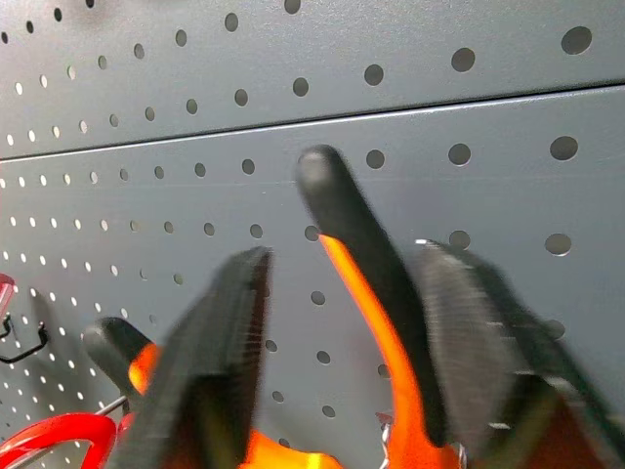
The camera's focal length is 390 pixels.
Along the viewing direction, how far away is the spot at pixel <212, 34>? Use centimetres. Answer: Approximately 13.8 centimetres
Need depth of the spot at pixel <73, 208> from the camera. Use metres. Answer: Approximately 0.211 metres
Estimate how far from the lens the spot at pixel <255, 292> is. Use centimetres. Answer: Approximately 8.1 centimetres
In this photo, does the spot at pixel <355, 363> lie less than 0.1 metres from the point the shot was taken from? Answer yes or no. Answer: No
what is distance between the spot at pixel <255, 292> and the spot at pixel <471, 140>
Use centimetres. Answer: Approximately 7.2 centimetres
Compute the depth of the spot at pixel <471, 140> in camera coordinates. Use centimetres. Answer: Approximately 10.6 centimetres
